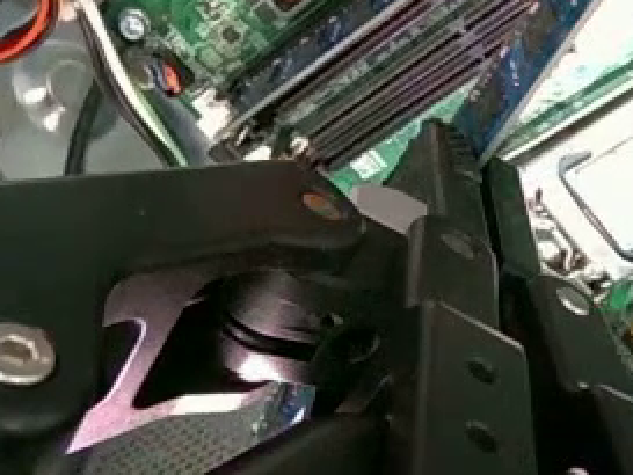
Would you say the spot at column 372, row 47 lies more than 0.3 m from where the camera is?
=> no
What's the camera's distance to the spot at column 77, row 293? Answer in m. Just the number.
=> 0.086
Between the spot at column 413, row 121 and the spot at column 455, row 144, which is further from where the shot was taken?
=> spot at column 413, row 121
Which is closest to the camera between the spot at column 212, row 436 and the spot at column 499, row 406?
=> spot at column 499, row 406
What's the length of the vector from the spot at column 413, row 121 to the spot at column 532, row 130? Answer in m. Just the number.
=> 0.031
